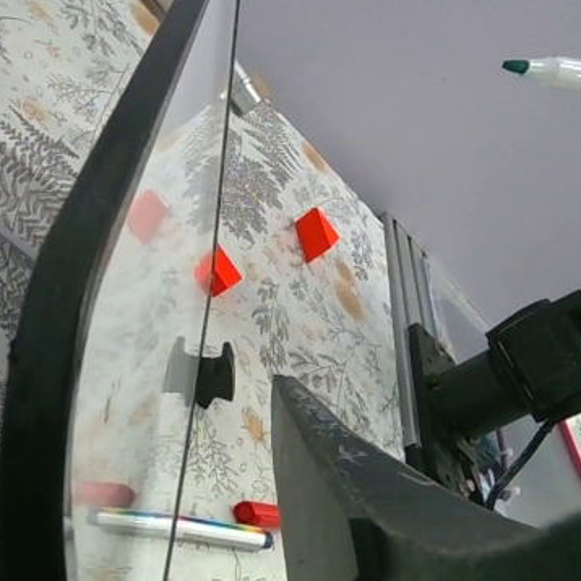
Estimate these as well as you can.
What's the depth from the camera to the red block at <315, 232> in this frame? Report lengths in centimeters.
59.6 centimeters
